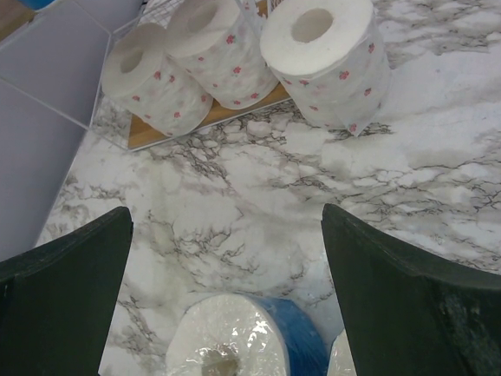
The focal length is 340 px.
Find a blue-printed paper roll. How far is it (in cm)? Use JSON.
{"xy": [231, 334], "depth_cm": 26.2}
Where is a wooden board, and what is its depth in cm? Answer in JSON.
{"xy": [143, 136], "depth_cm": 55.0}
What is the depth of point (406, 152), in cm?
34.7
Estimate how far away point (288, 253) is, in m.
0.371
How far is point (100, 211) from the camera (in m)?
0.558
